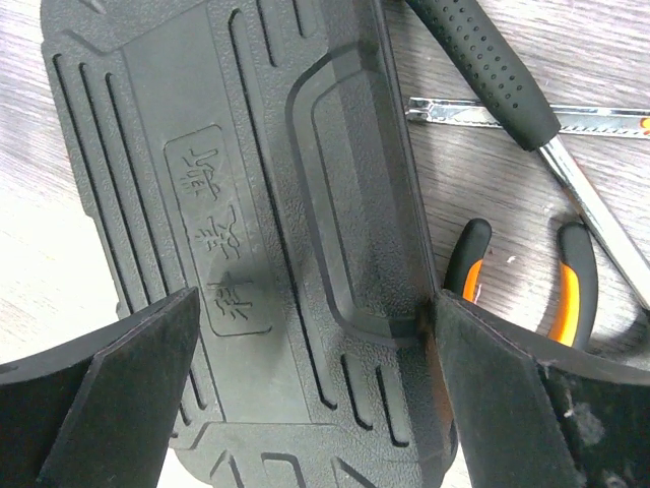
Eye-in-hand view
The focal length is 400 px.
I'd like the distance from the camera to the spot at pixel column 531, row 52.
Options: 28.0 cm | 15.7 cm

15.7 cm

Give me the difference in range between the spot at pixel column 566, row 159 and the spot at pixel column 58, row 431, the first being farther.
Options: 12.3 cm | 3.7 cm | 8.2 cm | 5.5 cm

8.2 cm

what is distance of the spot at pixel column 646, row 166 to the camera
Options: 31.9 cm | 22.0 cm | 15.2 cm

15.2 cm

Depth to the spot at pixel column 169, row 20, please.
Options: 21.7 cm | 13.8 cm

13.8 cm

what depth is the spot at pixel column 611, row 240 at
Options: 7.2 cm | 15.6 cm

15.6 cm

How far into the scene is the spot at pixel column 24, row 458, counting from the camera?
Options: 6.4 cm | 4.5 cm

6.4 cm

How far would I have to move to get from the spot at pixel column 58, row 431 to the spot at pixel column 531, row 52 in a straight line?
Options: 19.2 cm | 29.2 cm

19.2 cm

